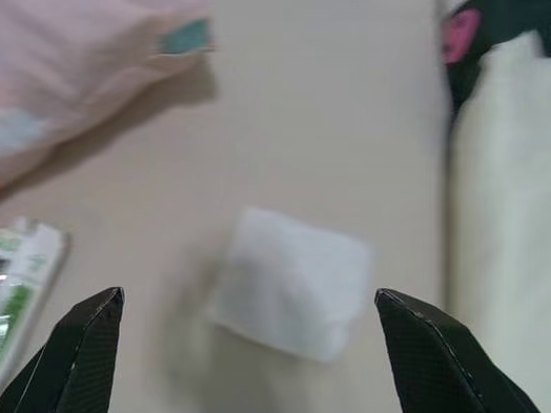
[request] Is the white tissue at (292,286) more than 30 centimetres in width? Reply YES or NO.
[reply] NO
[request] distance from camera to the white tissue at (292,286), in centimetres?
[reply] Approximately 30.4 centimetres
